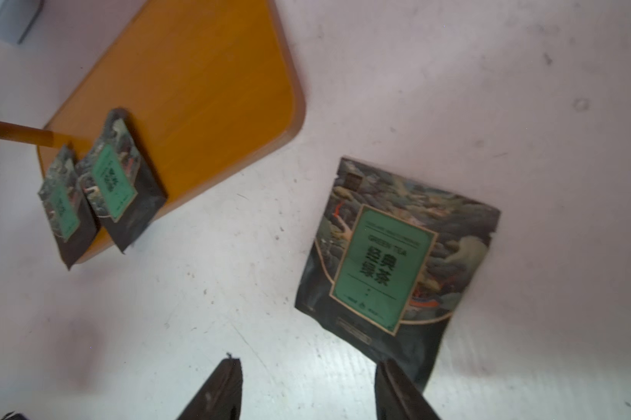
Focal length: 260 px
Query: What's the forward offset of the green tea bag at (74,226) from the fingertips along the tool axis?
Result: 15.1 centimetres ahead.
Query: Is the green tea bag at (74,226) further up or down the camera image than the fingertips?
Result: The green tea bag at (74,226) is further up in the camera image.
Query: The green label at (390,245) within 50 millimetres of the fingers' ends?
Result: no
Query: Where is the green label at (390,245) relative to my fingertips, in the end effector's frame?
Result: Move 3.7 centimetres right, 2.5 centimetres up and 4.7 centimetres forward.
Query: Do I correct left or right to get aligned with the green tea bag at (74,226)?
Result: left
